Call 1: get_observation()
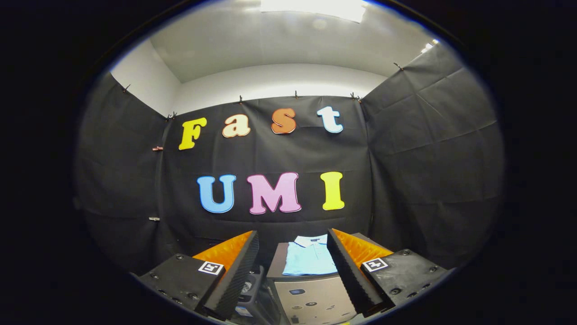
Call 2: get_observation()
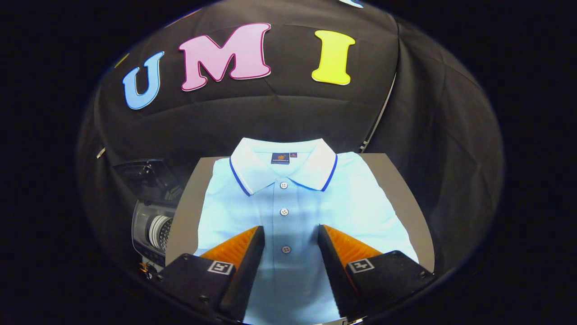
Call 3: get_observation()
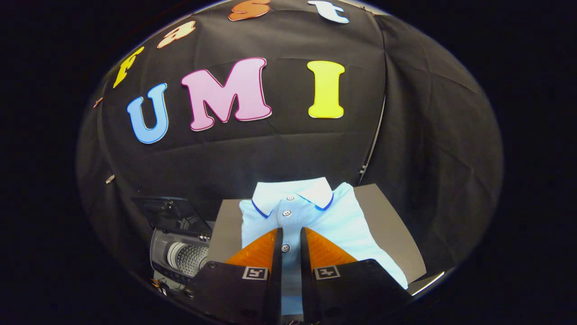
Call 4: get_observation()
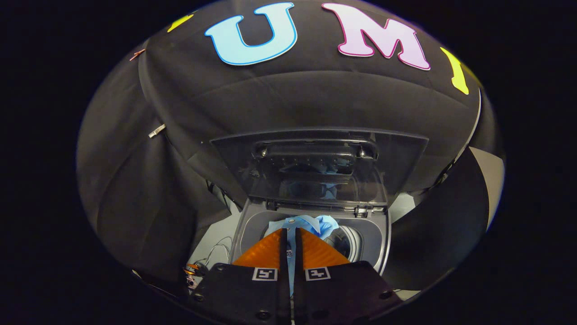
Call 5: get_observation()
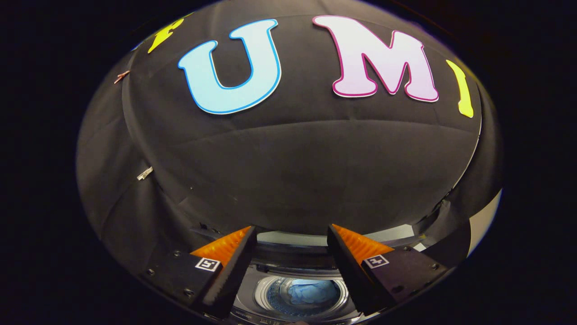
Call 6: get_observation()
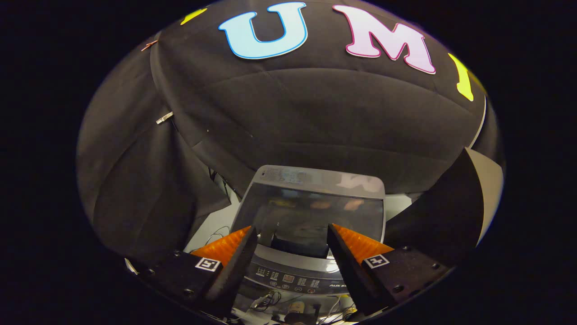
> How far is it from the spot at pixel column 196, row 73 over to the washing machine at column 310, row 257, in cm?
80.1
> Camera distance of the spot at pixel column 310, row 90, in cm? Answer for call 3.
49.3
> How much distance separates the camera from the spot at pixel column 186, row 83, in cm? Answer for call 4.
37.5
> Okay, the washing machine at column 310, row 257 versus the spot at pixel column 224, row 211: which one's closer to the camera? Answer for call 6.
washing machine at column 310, row 257
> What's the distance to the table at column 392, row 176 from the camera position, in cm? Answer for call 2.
20.3
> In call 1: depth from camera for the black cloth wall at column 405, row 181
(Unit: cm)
72.6
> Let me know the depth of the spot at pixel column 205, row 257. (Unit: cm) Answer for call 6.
7.4
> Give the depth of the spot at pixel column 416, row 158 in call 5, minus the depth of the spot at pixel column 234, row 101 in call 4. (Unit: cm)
-10.2
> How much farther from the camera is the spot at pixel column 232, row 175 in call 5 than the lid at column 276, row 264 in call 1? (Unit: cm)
12.3
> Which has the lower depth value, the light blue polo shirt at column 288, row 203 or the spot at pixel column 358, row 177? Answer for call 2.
light blue polo shirt at column 288, row 203
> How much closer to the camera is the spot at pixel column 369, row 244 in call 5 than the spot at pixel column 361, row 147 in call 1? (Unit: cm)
100.1
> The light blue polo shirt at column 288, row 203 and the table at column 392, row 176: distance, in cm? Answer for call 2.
17.5
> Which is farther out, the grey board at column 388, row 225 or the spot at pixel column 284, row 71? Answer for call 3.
spot at pixel column 284, row 71
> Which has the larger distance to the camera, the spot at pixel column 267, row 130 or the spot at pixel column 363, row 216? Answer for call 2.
spot at pixel column 267, row 130
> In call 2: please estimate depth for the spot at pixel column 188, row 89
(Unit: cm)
36.8
